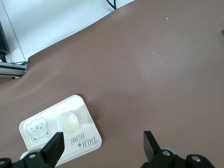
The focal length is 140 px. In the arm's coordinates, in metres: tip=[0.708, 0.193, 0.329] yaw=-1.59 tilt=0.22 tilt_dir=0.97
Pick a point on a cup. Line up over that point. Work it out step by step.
Cup: at (68, 122)
Going straight down, the gripper lands at: (126, 101)
Offset right in the image ≈ -0.215 m
Offset up in the image ≈ -0.078 m
Image right, in the arm's axes = (cos(yaw), sin(yaw)) = (cos(-1.59), sin(-1.59)) = (-0.019, -1.000)
Image up, in the arm's axes = (-sin(yaw), cos(yaw)) = (1.000, -0.019)
Move = offset right × image right + offset up × image up = -0.215 × (-0.019, -1.000) + (-0.078) × (1.000, -0.019) = (-0.074, 0.216) m
Target = tip + move = (0.708, 0.193) + (-0.074, 0.216) = (0.634, 0.409) m
Length of the move = √((-0.074)² + 0.216²) = 0.228 m
Lined up to begin with (within 0.02 m)? 0.228 ≥ 0.02, so no
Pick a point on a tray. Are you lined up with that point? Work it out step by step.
Tray: at (89, 128)
Going straight down, the gripper lands at: (126, 101)
Offset right in the image ≈ -0.141 m
Offset up in the image ≈ -0.103 m
Image right, in the arm's axes = (cos(yaw), sin(yaw)) = (cos(-1.59), sin(-1.59)) = (-0.019, -1.000)
Image up, in the arm's axes = (-sin(yaw), cos(yaw)) = (1.000, -0.019)
Move = offset right × image right + offset up × image up = -0.141 × (-0.019, -1.000) + (-0.103) × (1.000, -0.019) = (-0.100, 0.143) m
Target = tip + move = (0.708, 0.193) + (-0.100, 0.143) = (0.608, 0.336) m
Length of the move = √((-0.100)² + 0.143²) = 0.174 m
Lined up (within 0.02 m)? 0.174 ≥ 0.02, so no
